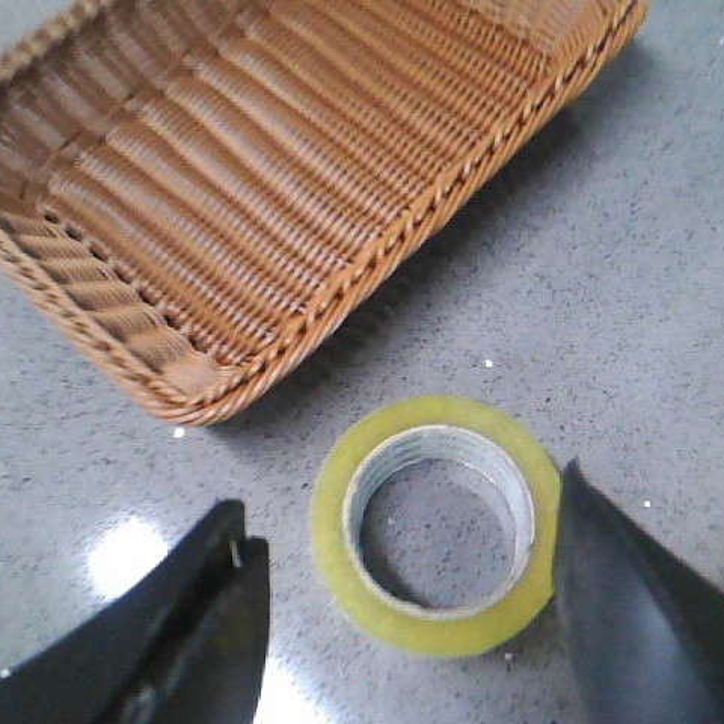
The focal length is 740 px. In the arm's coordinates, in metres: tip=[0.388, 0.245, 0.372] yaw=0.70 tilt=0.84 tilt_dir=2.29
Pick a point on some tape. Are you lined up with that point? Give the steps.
Tape: at (462, 430)
Where the gripper would land if it went straight down: (421, 659)
Offset right in the picture ≈ 0.020 m
Offset up in the picture ≈ 0.093 m
Picture right, in the arm's axes = (cos(yaw), sin(yaw)) = (cos(0.70), sin(0.70)) = (0.765, 0.644)
Picture up, in the arm's axes = (-sin(yaw), cos(yaw)) = (-0.644, 0.765)
Move = offset right × picture right + offset up × picture up = 0.020 × (0.765, 0.644) + 0.093 × (-0.644, 0.765) = (-0.045, 0.084) m
Goal = tip + move = (0.388, 0.245) + (-0.045, 0.084) = (0.343, 0.329) m
Length of the move = √((-0.045)² + 0.084²) = 0.095 m
Lined up (within 0.02 m)? 0.095 ≥ 0.02, so no
